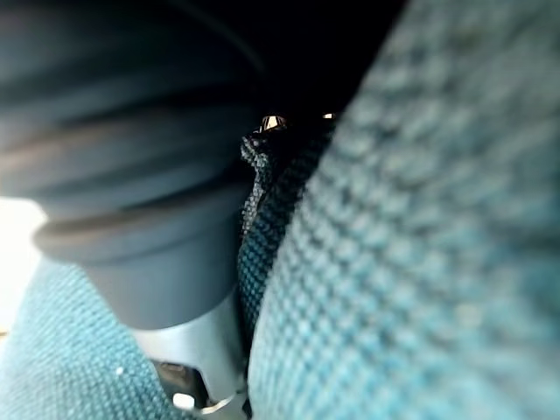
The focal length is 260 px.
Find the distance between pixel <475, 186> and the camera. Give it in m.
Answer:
About 0.038 metres
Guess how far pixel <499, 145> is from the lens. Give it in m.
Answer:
About 0.036 metres
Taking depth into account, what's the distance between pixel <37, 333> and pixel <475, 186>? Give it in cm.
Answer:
About 14.5 centimetres
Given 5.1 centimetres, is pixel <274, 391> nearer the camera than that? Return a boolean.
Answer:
False
